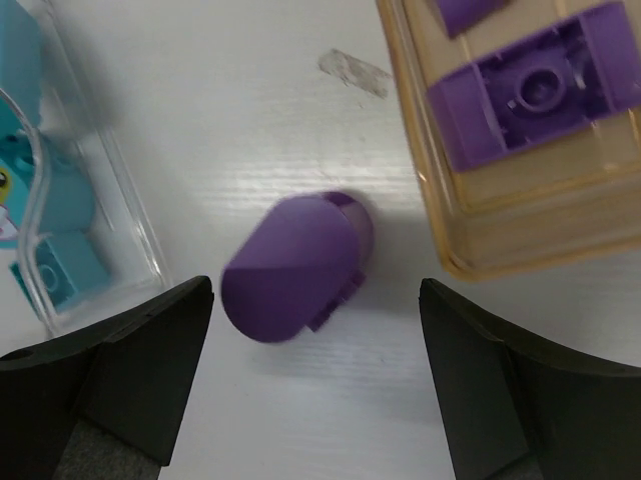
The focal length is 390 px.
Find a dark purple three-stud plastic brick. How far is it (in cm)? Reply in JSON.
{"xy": [571, 75], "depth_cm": 11.6}
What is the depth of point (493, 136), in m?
0.125
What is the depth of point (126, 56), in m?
0.183
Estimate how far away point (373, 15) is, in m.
0.150
